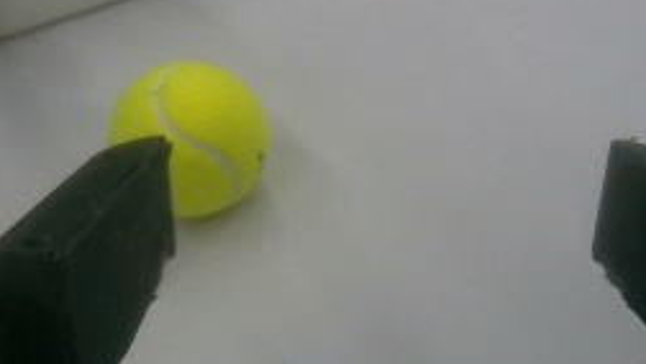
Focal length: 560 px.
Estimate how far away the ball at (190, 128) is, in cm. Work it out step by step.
Real span ≈ 6.4 cm
Edges: (142, 76), (250, 193)
Apparent span = √((250 − 142)² + (193 − 76)²) = 159 px
Depth = focal length × real span / apparent span = 560 × 6.4 / 159 = 22.5 cm
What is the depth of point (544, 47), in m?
0.350
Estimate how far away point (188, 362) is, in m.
0.204
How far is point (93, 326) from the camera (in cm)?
6.8
